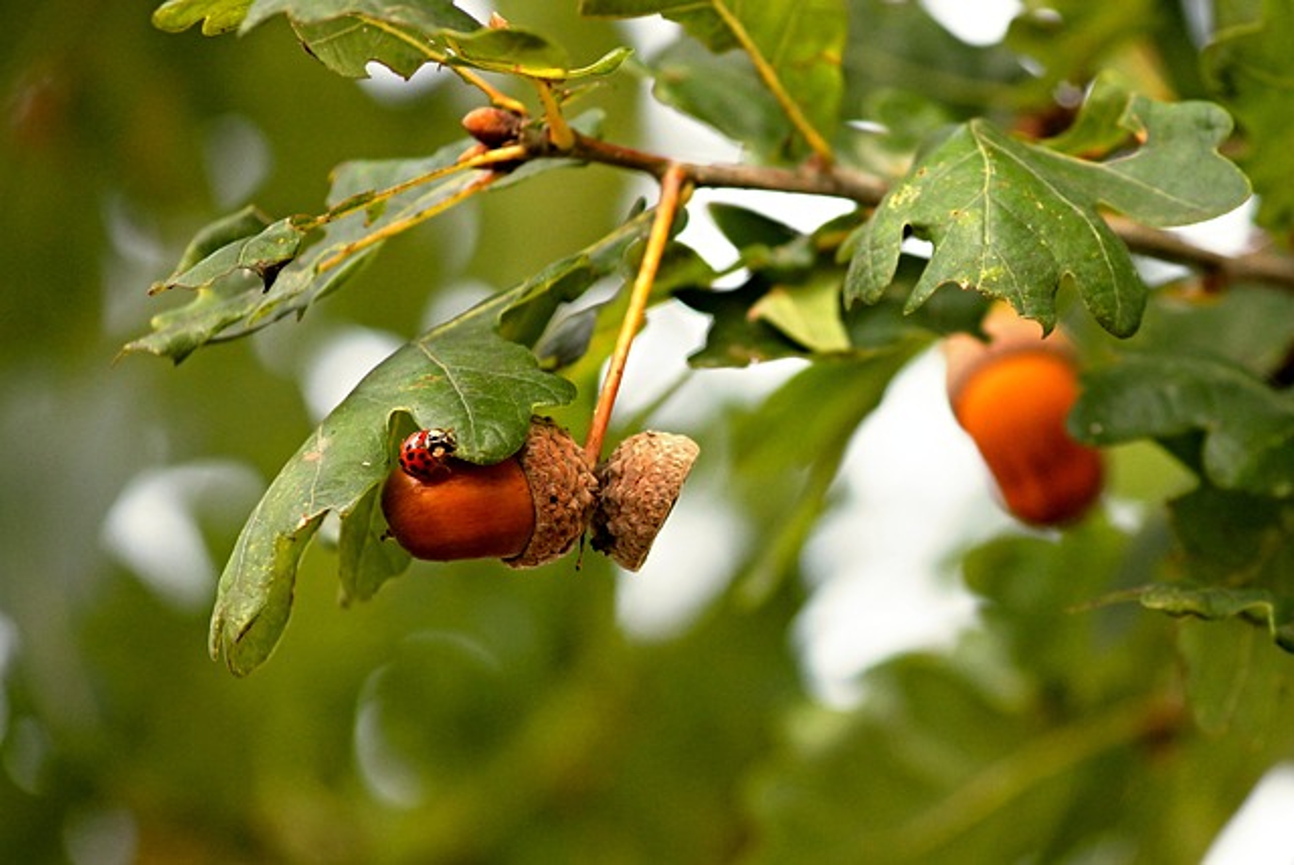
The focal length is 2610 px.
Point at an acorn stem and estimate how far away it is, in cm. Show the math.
Pixel: (637, 304)
Opposite edges: (589, 461), (680, 166)
Span in the image = √((680 - 589)² + (461 - 166)²) = 309 px
True span ≈ 3.5 cm
Distance from the camera = focal length · true span / span in the image = 2610 · 3.5 / 309 = 29.6 cm
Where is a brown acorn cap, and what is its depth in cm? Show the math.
Pixel: (555, 492)
Opposite edges: (550, 560), (557, 425)
Span in the image = √((557 - 550)² + (560 - 425)²) = 135 px
True span ≈ 1.5 cm
Distance from the camera = focal length · true span / span in the image = 2610 · 1.5 / 135 = 29.0 cm
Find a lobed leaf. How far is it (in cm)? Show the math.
Pixel: (314, 261)
Opposite edges: (124, 350), (593, 112)
Span in the image = √((593 - 124)² + (350 - 112)²) = 526 px
True span ≈ 6.1 cm
Distance from the camera = focal length · true span / span in the image = 2610 · 6.1 / 526 = 30.3 cm
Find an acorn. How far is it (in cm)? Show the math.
Pixel: (1024, 417)
Opposite edges: (985, 318), (1066, 522)
Span in the image = √((1066 - 985)² + (522 - 318)²) = 219 px
True span ≈ 3.2 cm
Distance from the camera = focal length · true span / span in the image = 2610 · 3.2 / 219 = 38.1 cm
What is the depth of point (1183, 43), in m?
0.416
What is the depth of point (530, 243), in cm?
51.0
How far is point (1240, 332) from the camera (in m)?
0.391
